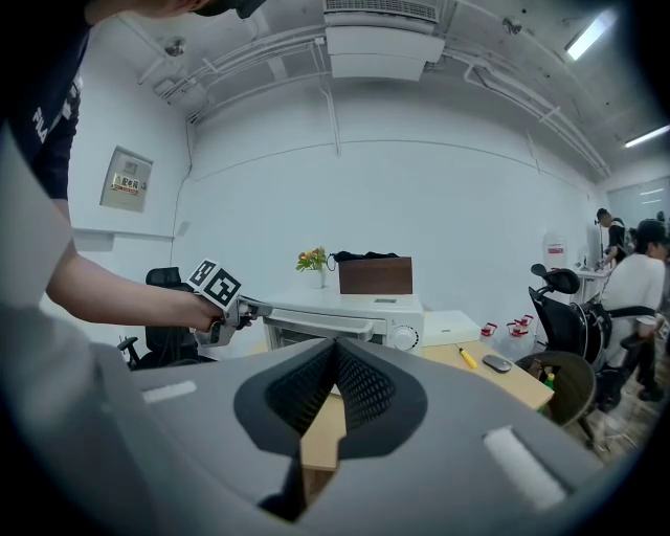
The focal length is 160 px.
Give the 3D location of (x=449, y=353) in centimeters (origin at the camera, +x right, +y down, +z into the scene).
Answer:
(43.3, 34.5, 47.6)

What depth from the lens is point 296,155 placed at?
124.2 centimetres

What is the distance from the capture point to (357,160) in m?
1.194

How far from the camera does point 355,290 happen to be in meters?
0.436

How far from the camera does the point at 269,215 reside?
49.72 inches

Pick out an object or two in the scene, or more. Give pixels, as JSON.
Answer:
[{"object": "long handle", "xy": [313, 320]}]

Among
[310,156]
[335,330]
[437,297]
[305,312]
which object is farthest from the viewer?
[310,156]

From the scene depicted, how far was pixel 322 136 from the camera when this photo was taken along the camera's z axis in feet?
4.002

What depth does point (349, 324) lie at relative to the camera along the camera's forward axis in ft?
1.061

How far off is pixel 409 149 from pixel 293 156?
3.417 ft

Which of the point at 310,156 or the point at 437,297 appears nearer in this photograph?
the point at 437,297

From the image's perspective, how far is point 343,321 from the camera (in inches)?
12.93

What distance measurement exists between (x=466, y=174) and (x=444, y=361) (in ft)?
5.166

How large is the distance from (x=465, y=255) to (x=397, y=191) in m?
0.786

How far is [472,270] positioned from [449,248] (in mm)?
300

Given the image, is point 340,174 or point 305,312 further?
point 340,174

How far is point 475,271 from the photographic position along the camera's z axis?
43.01 inches

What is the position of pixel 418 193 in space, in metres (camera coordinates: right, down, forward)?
(0.674, -0.569, 1.147)
